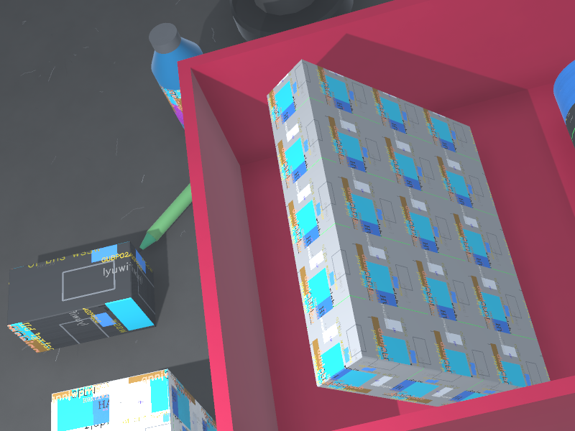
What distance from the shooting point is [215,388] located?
73.0 cm

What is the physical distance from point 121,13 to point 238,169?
319mm

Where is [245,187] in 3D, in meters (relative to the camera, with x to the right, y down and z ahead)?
(-0.045, -0.029, 1.027)

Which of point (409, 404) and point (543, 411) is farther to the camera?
point (409, 404)

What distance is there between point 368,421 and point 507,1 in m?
0.404

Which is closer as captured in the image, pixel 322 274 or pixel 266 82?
pixel 322 274

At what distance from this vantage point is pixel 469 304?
2.614ft

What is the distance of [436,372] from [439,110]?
1.209 feet

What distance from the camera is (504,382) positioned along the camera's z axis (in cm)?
76.8

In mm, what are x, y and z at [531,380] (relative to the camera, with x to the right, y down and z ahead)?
(199, 135, 792)

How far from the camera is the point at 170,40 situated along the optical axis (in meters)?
0.974

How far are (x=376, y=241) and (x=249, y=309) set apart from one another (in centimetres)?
17.6

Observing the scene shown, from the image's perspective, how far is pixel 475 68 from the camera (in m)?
0.966

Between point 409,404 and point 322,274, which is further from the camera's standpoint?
point 409,404

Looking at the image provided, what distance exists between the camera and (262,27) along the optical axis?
1097 millimetres

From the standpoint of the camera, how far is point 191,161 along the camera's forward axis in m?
0.847

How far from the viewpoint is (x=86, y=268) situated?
37.17 inches
